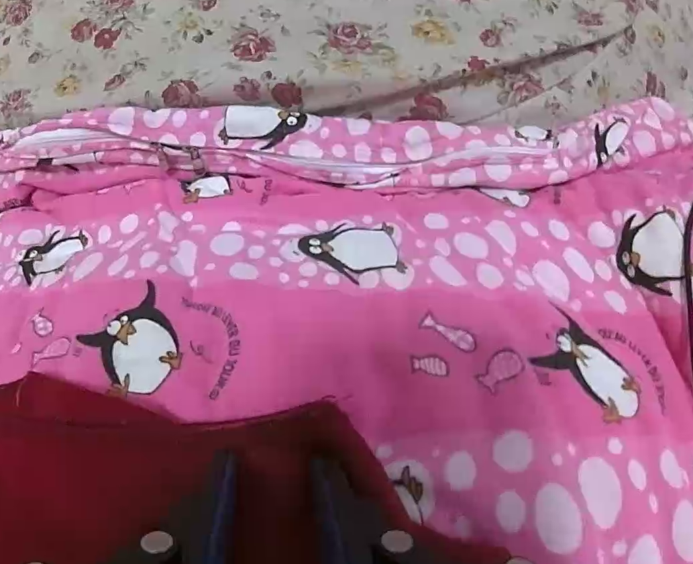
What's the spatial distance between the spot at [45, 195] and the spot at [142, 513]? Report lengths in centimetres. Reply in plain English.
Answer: approx 25.9 cm
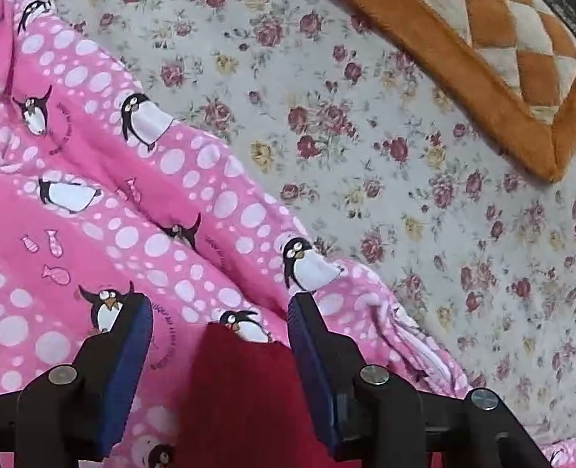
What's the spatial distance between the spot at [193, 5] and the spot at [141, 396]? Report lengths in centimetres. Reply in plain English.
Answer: approx 37.5 cm
